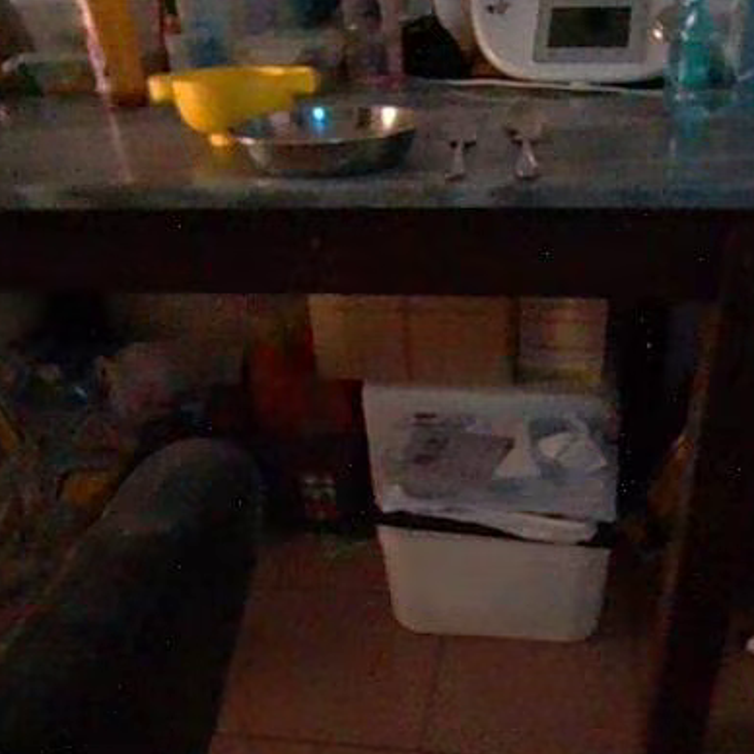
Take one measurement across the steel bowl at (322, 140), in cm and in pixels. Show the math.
Actual span ≈ 12.6 cm
Edge pixels: (238, 140), (411, 140)
Apparent span = 411 − 238 = 173 px
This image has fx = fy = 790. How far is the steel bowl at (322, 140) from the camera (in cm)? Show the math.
Distance = focal length × actual span ÷ apparent span = 790 × 12.6 ÷ 173 = 57.5 cm
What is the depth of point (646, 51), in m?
0.835
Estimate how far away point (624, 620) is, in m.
1.143
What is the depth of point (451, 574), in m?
1.045
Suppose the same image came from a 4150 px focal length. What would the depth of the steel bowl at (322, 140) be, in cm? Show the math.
Distance = focal length × actual span ÷ apparent span = 4150 × 12.6 ÷ 173 = 302.3 cm
